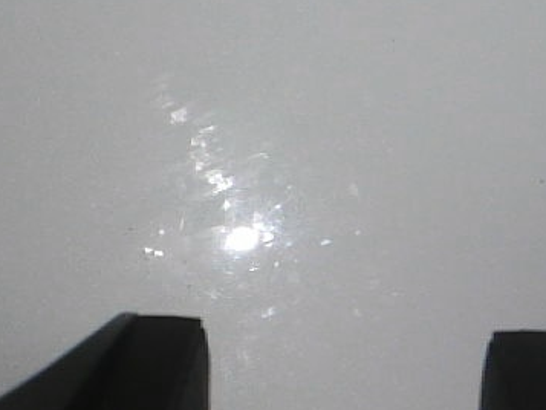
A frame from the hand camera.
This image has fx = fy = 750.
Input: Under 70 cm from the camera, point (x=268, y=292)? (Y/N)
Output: Y
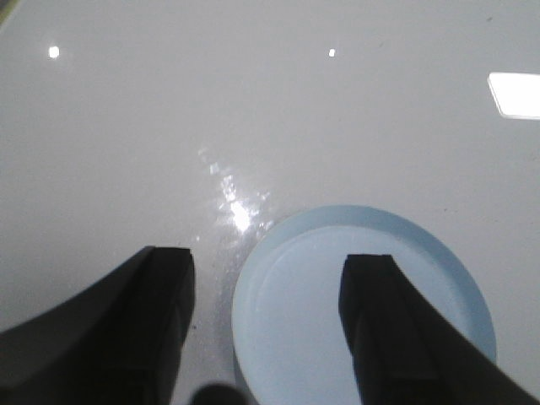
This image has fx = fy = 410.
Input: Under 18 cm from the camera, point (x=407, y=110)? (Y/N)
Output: N
